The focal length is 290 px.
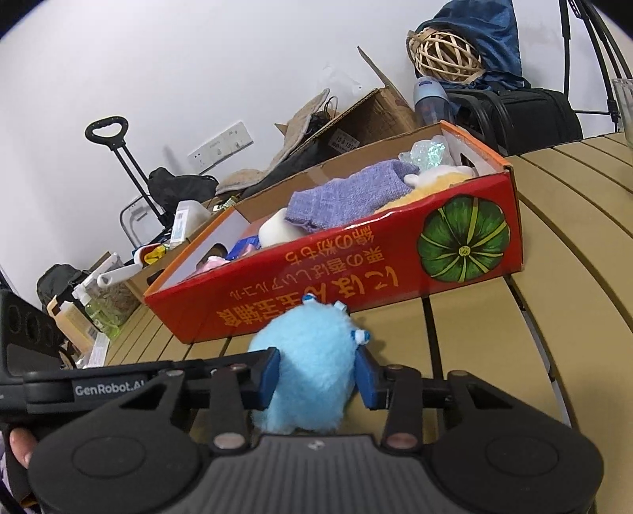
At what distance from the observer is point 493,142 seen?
305mm

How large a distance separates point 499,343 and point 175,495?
15.4cm

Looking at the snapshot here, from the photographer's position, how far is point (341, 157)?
0.36m

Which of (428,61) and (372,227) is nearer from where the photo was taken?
(372,227)

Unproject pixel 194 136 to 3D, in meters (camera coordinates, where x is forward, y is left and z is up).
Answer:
(0.894, 0.445, 0.538)

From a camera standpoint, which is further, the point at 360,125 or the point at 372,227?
the point at 360,125

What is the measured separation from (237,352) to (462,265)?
0.615 feet

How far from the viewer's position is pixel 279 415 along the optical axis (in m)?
0.13

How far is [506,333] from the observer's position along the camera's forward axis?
0.13 metres

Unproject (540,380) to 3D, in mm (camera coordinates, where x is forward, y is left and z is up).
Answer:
(103, -104, -44)

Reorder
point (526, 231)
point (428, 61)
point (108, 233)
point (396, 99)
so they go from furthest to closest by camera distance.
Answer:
point (108, 233) > point (428, 61) > point (396, 99) > point (526, 231)

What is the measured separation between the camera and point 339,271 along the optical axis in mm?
186

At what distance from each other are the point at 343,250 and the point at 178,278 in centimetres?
21.7

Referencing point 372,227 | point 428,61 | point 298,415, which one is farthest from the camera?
point 428,61

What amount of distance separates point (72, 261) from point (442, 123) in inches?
76.17

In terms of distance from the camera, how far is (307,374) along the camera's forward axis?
0.13 m

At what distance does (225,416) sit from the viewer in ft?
0.22

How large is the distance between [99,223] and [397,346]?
1548 millimetres

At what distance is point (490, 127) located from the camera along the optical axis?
294 mm

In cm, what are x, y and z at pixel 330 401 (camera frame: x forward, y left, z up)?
(13.1, -0.6, -5.4)

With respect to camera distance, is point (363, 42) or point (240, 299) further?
point (363, 42)

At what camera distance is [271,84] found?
2.513ft

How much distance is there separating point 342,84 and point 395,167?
2.113ft
